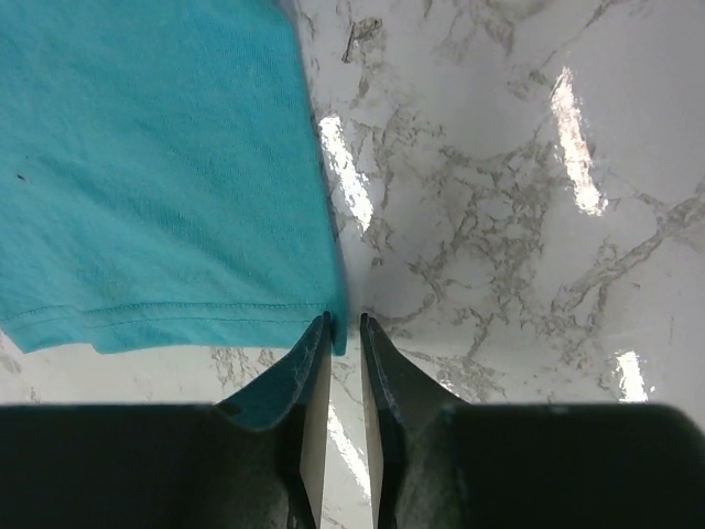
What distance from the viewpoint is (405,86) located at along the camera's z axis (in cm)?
11.3

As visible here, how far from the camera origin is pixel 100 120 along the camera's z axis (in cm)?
14.0

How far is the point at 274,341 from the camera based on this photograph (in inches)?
6.56

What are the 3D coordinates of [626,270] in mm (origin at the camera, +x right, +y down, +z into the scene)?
(77, 1, 119)

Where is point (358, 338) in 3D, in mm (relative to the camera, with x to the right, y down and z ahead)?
(3, 27, 157)

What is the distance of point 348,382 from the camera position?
0.17m

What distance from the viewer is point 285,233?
5.63 inches

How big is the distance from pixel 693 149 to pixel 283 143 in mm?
106

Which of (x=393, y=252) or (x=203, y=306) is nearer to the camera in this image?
(x=393, y=252)

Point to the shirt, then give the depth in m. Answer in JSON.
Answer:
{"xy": [154, 165], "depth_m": 0.142}

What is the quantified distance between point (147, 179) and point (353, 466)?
144 millimetres

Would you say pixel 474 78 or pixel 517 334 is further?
pixel 517 334

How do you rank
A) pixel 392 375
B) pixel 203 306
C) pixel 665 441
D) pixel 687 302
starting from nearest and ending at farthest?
pixel 665 441 < pixel 392 375 < pixel 687 302 < pixel 203 306

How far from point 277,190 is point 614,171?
0.311 ft

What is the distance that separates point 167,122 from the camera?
0.14 metres

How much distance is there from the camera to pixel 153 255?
0.523ft

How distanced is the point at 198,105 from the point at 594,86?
10.8cm

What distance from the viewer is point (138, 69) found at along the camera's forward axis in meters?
0.13
